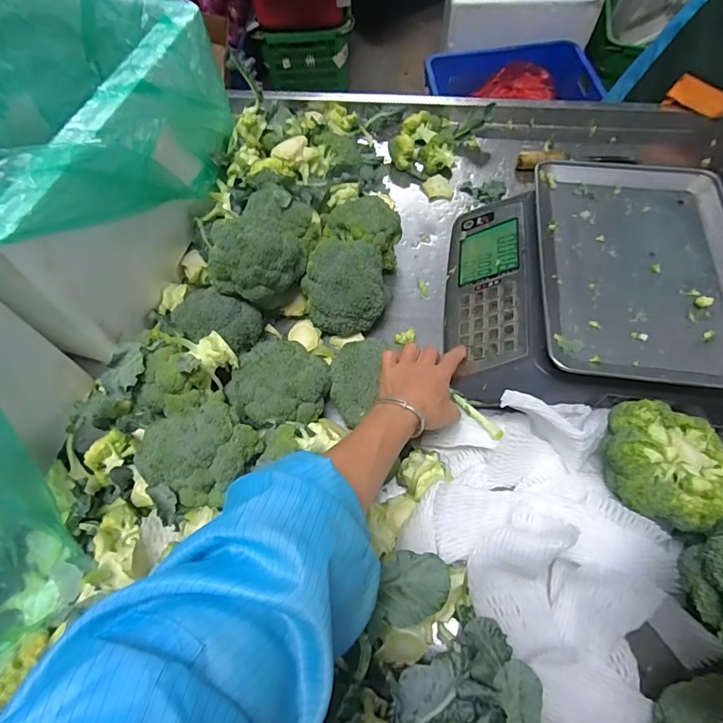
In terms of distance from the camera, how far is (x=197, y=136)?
62.6 cm

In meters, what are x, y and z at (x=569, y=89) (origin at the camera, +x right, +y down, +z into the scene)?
(0.769, -1.005, 1.701)

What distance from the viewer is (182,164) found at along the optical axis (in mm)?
615

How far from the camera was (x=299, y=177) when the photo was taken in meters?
0.66

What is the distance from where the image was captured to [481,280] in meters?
0.62

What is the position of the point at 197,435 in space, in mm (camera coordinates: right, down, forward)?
(-158, 72, 428)

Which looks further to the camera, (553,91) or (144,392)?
(553,91)

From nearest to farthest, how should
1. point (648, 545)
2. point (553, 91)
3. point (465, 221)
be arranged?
point (648, 545)
point (465, 221)
point (553, 91)

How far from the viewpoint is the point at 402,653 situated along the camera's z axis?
0.40m

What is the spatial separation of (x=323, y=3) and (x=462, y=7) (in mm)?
527

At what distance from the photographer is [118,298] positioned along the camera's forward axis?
0.55 metres

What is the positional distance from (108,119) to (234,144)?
0.23 metres

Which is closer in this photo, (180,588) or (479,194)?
(180,588)

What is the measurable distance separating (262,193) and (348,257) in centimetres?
15.4

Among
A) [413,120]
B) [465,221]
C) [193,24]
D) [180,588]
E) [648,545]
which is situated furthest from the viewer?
[413,120]

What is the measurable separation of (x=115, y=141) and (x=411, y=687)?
1.990ft

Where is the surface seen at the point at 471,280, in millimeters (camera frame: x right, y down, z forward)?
(153, -112, 634)

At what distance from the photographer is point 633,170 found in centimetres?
62.7

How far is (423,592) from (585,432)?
23.2cm

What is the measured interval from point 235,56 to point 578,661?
80.7 centimetres

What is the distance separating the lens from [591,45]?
1.73 meters

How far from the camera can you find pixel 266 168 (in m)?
0.65

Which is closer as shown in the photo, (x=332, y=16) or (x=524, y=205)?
(x=524, y=205)
